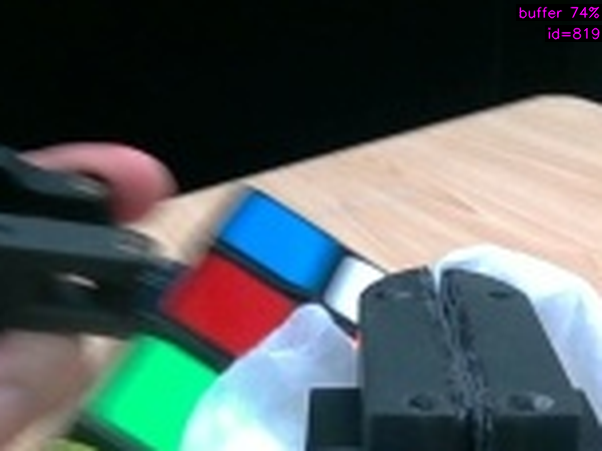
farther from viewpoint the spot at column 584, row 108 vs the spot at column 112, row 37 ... The spot at column 112, row 37
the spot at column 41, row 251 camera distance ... 16 cm
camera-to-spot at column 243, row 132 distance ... 117 cm
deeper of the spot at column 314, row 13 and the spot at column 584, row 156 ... The spot at column 314, row 13
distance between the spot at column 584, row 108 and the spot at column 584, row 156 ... 10 cm
